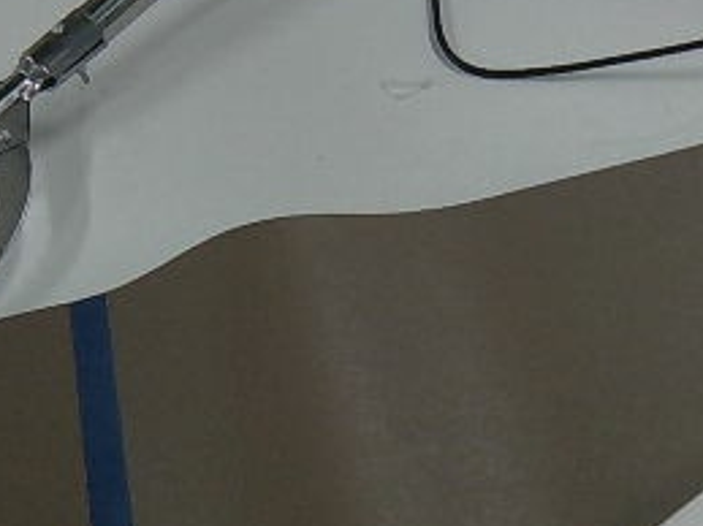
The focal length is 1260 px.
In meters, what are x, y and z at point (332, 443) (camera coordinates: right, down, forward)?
(-0.004, 0.042, 0.294)

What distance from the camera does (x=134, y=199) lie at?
0.51 meters

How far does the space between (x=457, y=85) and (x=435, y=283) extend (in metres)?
0.23

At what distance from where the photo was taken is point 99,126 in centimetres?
54.5

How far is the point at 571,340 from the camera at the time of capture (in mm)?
305

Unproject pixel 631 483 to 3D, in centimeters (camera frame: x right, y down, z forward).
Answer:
(6.2, 4.9, 27.7)

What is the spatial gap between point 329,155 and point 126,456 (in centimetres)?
23.7

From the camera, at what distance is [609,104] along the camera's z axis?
0.52 meters

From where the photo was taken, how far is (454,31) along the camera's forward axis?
55.6cm

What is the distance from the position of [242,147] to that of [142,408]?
0.23 metres

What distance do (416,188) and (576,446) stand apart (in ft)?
0.74

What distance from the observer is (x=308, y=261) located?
1.086 ft

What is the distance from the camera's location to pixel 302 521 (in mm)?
281

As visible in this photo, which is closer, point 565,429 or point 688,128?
point 565,429

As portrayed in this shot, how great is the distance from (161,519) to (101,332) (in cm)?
6.1

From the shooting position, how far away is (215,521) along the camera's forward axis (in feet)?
0.93

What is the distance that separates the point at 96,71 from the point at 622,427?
13.88 inches

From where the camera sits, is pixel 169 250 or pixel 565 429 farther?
pixel 169 250

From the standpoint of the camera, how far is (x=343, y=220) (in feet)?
1.11

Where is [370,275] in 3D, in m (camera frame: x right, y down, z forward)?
(0.005, 0.003, 0.326)
